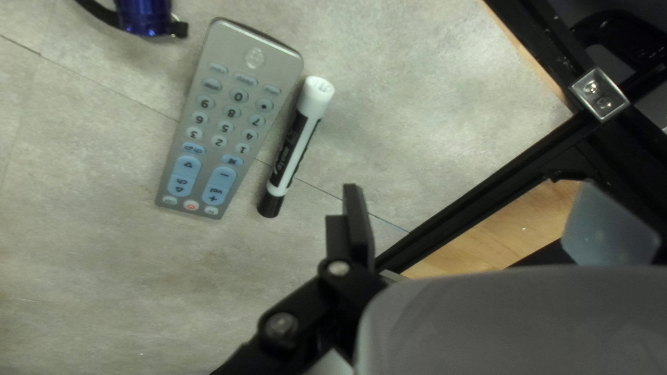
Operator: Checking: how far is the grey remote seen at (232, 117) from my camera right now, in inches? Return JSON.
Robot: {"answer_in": 8.4}
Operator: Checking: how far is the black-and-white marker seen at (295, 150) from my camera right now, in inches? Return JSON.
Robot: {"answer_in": 9.6}
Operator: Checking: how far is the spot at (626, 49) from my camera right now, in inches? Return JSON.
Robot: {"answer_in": 8.8}
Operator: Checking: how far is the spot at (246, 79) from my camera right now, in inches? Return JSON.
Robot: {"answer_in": 7.6}
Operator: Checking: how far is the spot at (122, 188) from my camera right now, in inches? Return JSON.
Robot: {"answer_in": 11.0}
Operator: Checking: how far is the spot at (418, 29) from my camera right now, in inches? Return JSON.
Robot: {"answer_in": 8.3}
